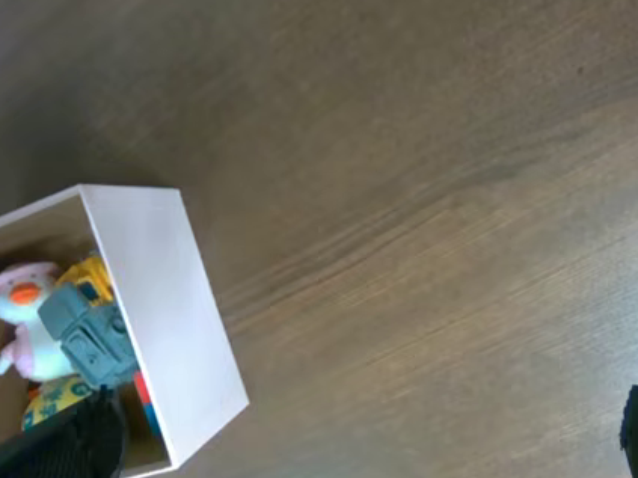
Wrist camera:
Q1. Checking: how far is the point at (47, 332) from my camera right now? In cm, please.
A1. 40.4 centimetres.

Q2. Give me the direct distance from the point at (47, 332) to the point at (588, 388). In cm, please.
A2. About 41.0 centimetres apart.

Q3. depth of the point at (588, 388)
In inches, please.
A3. Close to 12.8 inches.

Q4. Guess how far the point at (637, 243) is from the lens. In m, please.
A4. It's 0.310 metres away.

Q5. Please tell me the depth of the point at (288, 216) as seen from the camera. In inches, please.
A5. About 15.1 inches.

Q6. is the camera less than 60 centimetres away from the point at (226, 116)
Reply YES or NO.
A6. YES

